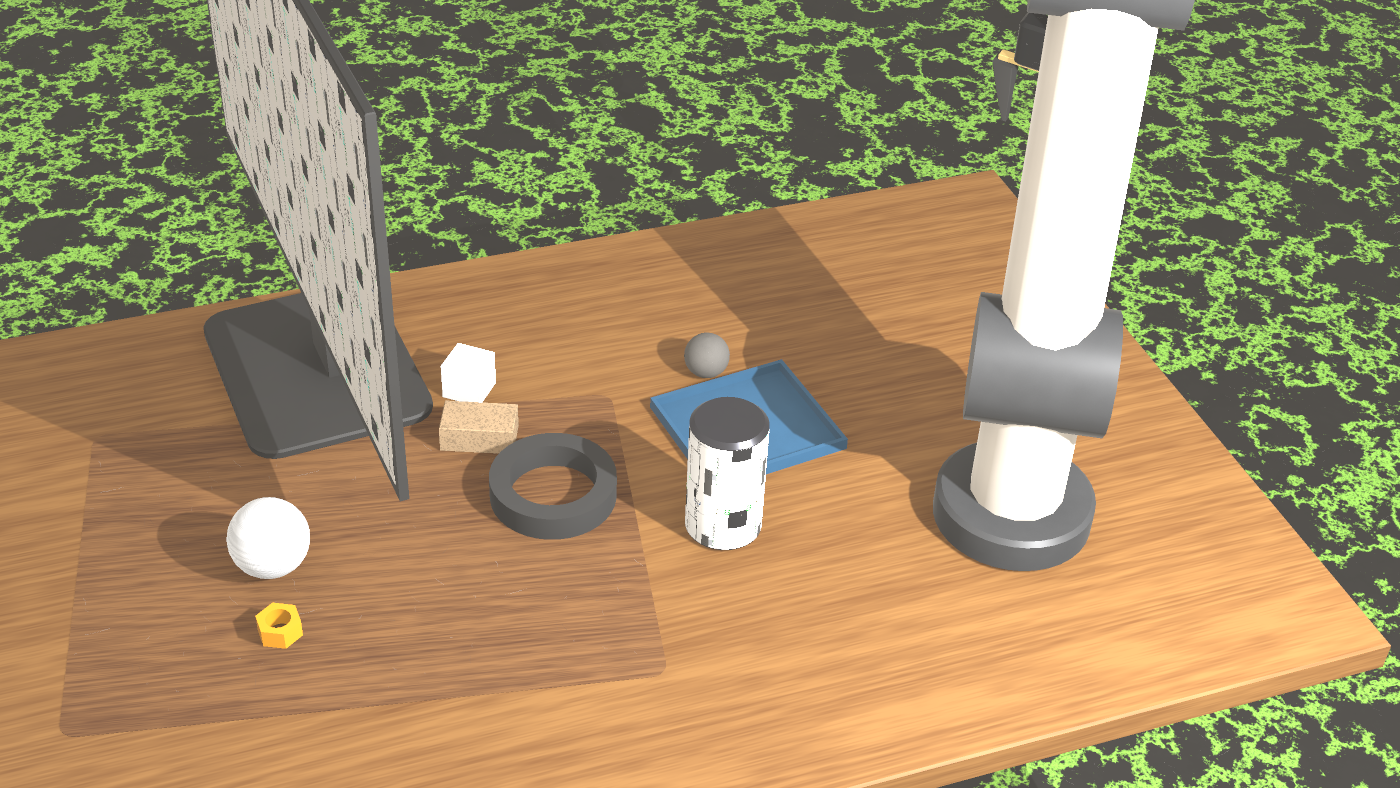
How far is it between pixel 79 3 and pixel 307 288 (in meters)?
2.499

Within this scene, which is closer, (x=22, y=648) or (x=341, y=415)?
(x=22, y=648)

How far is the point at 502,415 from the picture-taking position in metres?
1.664

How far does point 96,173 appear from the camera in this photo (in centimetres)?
338.1

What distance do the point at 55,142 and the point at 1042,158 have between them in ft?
8.293

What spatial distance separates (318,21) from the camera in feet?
4.426

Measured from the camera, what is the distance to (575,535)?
1.588m

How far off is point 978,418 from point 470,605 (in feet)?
1.448

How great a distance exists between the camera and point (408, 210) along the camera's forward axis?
10.921 ft

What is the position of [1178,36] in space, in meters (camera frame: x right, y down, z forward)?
(1.008, -0.753, 3.921)

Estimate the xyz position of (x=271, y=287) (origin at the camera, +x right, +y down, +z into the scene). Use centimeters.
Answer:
(-72.3, -18.0, 314.1)

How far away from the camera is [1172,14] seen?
1328 millimetres

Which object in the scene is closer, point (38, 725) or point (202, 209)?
point (38, 725)

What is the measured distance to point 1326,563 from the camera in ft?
8.956

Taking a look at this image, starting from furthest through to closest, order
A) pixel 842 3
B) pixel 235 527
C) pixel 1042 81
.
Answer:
1. pixel 842 3
2. pixel 235 527
3. pixel 1042 81

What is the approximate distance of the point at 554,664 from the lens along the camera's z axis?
1478mm

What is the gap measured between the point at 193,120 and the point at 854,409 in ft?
7.140
